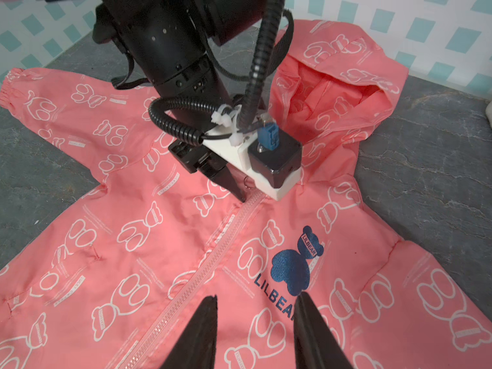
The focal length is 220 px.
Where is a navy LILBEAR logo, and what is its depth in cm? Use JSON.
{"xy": [291, 268], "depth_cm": 24.3}
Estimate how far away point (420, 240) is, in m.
0.261
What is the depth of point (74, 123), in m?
0.385
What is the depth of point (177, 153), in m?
0.221
